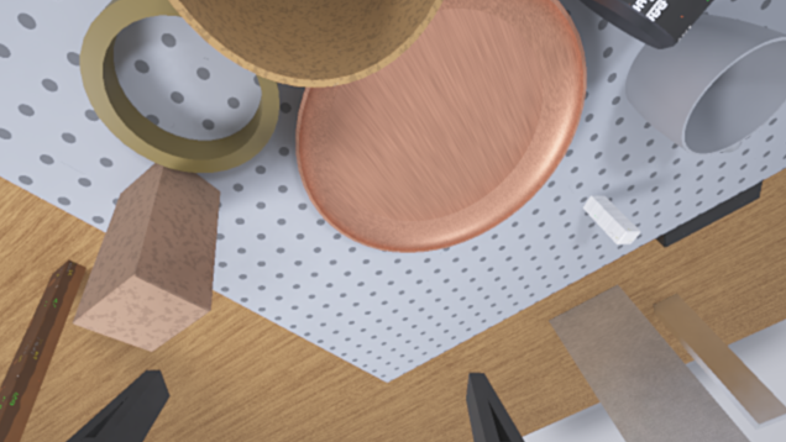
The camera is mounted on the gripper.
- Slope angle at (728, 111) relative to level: 88°
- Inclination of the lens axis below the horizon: 48°
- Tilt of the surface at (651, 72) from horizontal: 85°
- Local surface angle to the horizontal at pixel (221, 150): 89°
